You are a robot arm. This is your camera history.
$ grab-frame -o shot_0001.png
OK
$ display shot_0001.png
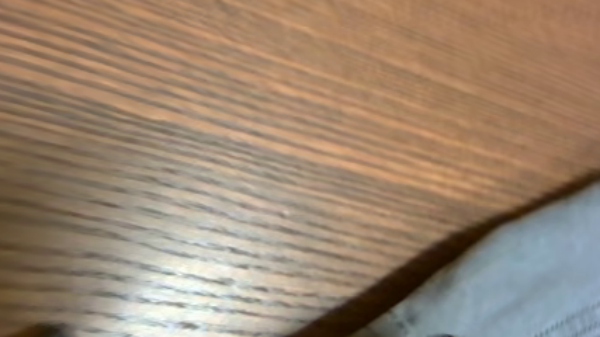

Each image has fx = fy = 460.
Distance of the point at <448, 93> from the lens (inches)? 7.0
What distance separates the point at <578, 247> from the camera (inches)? 6.7
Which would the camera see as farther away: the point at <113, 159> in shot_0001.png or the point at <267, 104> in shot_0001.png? point at <267, 104> in shot_0001.png
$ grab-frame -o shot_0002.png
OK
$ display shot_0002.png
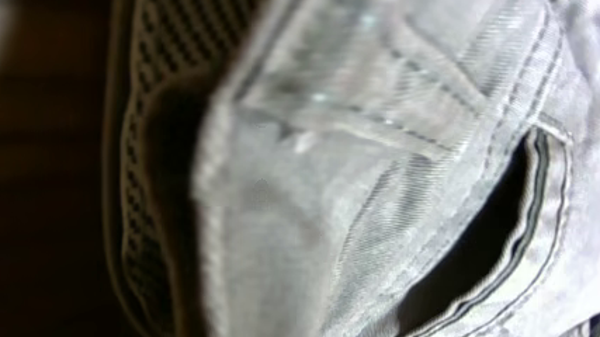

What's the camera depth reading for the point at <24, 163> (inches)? 2.0
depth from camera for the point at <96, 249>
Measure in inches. 2.5
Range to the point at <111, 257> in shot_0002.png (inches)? 2.6
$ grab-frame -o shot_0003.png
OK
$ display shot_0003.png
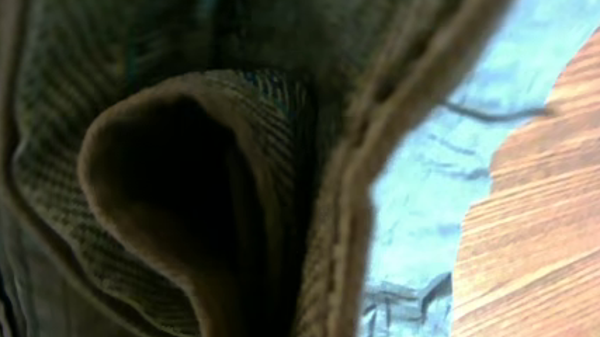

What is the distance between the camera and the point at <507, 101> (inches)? 9.8
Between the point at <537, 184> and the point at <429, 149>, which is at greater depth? point at <537, 184>
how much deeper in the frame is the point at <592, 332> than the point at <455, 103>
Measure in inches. 5.6
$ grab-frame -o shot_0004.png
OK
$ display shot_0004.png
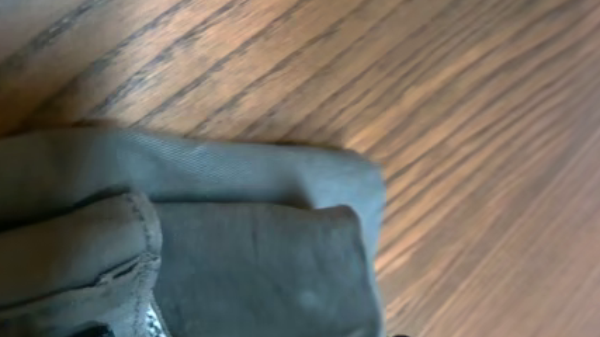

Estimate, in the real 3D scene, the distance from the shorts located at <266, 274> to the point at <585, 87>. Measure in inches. 6.7
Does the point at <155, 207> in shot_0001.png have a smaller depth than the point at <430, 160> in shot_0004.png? yep
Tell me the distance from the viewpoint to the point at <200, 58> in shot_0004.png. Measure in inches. 4.0
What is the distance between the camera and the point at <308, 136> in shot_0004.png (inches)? 4.9
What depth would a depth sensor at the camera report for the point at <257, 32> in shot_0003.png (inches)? 7.8
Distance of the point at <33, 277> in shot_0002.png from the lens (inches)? 2.3
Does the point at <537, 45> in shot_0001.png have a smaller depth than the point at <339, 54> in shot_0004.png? nope
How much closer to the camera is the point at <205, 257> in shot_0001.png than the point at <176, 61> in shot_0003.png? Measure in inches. 3.0
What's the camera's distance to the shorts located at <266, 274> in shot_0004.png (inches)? 4.5
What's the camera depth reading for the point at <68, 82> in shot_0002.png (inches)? 2.0
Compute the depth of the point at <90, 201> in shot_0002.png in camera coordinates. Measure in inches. 2.3
